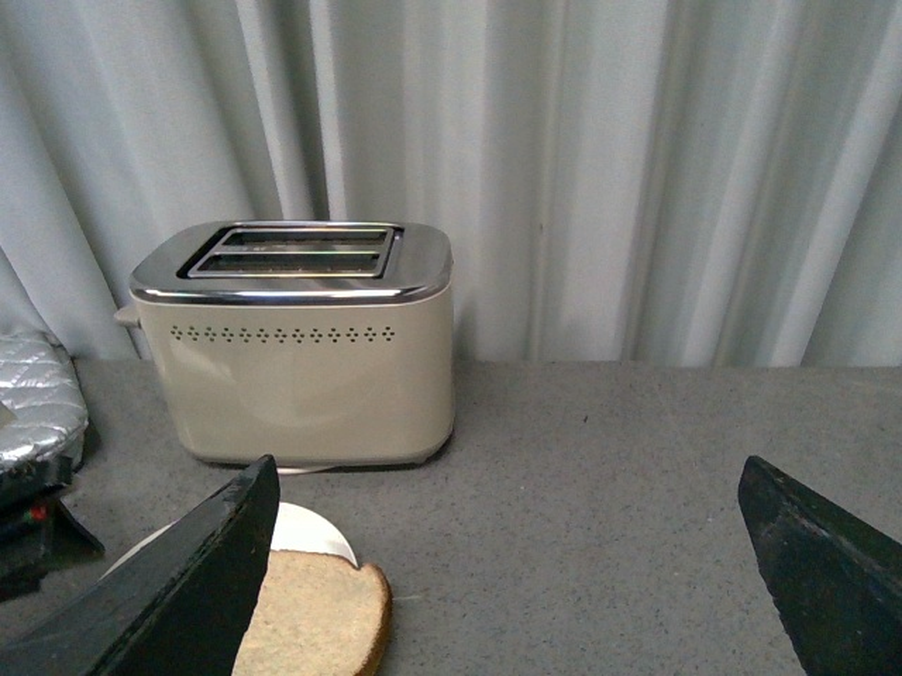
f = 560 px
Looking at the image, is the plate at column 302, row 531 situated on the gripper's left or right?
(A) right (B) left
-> B
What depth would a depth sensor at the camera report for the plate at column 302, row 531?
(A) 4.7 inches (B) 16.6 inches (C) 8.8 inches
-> B
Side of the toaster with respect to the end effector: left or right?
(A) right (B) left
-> B
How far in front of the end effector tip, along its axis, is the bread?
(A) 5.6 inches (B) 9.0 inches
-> A
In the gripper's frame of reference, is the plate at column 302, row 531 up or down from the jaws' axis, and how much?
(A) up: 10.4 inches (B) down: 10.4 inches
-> B
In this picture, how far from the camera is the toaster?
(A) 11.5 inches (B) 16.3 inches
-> B
